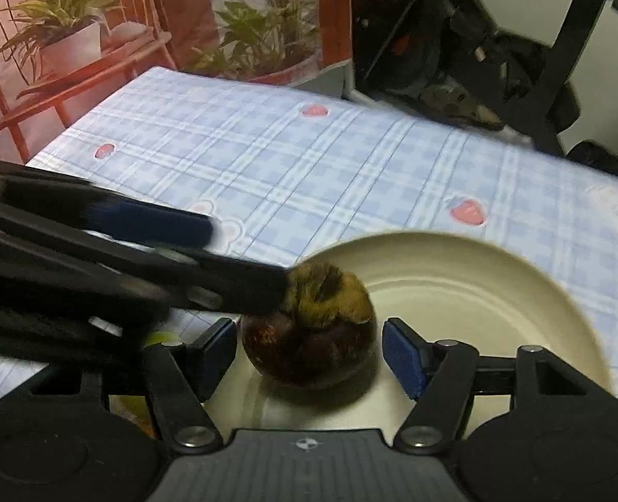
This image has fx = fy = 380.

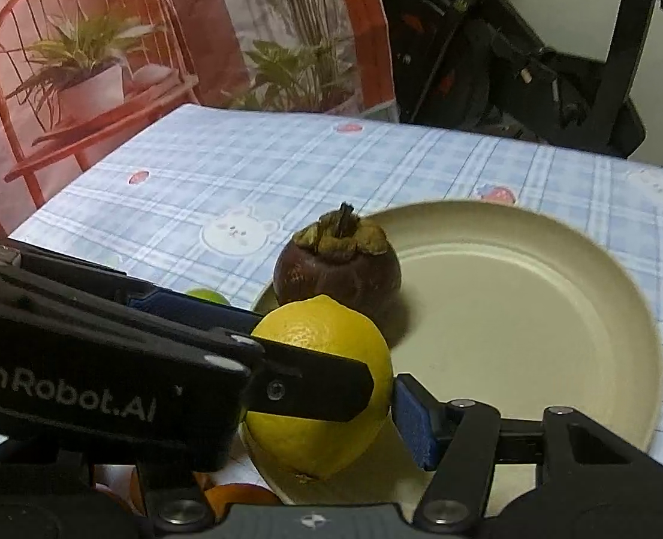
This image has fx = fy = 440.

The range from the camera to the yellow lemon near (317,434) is 12.9 centimetres.
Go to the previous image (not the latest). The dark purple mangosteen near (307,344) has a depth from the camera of 13.4 centimetres.
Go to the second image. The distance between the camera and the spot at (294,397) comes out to 12.0 centimetres.
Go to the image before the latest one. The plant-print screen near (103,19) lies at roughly 62.0 centimetres from the camera.
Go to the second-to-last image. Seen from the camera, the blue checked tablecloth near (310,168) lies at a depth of 28.9 centimetres.
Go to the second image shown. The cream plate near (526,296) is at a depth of 21.4 centimetres.
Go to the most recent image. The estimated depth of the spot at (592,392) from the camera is 16.7 centimetres.
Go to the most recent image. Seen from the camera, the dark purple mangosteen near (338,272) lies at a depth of 19.9 centimetres.
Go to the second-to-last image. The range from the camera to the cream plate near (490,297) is 18.4 centimetres.
